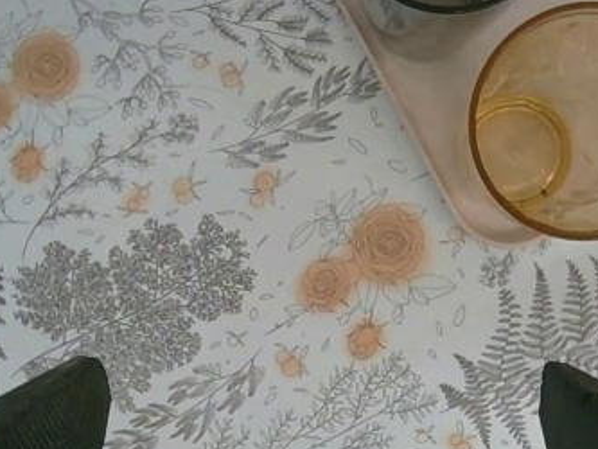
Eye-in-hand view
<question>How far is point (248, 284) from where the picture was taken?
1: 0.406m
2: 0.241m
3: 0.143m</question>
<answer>1</answer>
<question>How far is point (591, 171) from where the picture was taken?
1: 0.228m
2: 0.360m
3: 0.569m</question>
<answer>2</answer>
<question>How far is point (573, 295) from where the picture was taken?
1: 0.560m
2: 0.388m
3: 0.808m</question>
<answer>2</answer>
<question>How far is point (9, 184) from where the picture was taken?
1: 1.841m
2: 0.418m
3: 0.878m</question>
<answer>2</answer>
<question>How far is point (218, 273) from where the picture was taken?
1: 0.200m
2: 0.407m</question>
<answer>2</answer>
